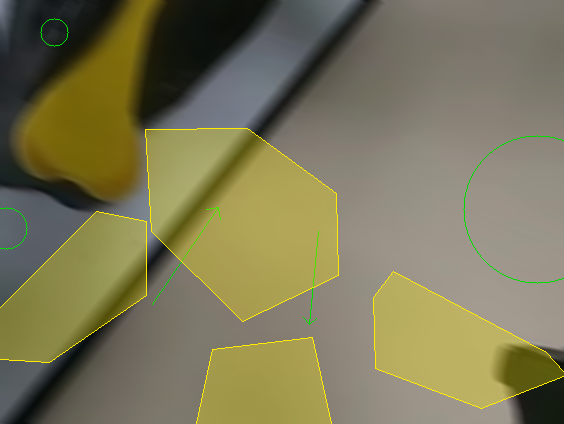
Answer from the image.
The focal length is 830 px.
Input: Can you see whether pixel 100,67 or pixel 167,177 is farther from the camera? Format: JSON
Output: {"result": "pixel 167,177"}
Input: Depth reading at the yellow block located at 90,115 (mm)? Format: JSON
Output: {"result_mm": 168}
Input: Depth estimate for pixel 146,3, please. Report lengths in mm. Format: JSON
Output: {"result_mm": 173}
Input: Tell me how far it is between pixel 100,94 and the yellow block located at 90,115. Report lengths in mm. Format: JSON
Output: {"result_mm": 5}
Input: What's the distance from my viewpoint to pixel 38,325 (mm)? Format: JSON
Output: {"result_mm": 180}
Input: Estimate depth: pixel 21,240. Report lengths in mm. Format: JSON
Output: {"result_mm": 181}
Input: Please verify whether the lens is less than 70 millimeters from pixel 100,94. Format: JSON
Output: {"result": false}
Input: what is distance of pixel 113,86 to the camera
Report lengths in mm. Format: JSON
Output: {"result_mm": 170}
